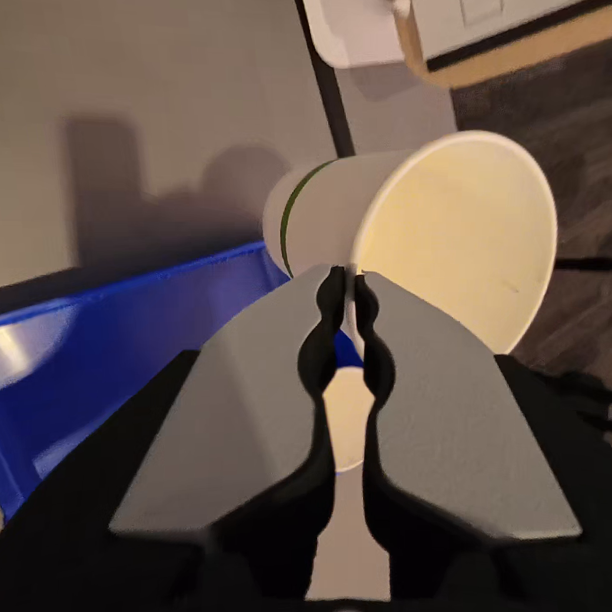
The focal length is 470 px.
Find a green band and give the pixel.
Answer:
(295,212)

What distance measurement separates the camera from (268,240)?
21.6cm

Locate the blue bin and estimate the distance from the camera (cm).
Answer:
[90, 365], 41.2 cm

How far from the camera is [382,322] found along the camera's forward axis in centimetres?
10.2

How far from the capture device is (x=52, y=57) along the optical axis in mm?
383

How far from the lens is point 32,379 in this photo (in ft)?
1.298

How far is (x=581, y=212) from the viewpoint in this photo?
1.837 metres

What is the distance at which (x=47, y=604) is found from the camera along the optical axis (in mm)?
57

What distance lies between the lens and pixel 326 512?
73 millimetres

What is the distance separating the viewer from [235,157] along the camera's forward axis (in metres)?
0.452
